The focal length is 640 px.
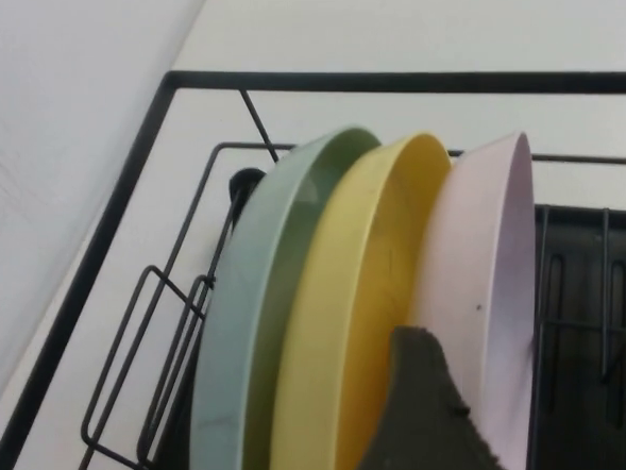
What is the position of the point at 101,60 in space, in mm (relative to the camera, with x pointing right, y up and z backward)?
(-152, 126, -466)

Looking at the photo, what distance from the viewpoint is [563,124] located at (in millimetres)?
399

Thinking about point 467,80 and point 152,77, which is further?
point 152,77

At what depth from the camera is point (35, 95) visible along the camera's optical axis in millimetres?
410

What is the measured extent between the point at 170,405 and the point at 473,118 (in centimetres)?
26.1

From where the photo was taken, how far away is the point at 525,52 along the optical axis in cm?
44.0

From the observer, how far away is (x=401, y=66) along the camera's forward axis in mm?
471

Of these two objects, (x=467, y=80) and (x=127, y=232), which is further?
(x=127, y=232)

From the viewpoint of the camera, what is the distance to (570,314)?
1.077ft

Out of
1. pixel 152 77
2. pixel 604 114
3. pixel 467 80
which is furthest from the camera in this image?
pixel 152 77

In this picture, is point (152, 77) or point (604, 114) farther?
point (152, 77)

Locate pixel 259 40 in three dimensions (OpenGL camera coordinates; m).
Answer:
(-0.044, 0.161, -0.536)

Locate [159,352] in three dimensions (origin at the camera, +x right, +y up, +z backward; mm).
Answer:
(-96, -74, -402)

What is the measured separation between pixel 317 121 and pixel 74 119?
16.9 centimetres

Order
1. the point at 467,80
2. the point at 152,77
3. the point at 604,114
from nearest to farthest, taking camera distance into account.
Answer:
1. the point at 467,80
2. the point at 604,114
3. the point at 152,77

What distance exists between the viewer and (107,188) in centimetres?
48.6

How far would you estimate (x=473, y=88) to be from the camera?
0.928 ft

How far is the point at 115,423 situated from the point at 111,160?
0.658ft

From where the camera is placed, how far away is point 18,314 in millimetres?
419

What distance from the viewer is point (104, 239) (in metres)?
0.303

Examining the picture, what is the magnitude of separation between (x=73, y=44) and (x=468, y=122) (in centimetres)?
27.0

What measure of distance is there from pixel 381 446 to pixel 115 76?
0.459 m

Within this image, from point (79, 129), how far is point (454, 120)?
257mm
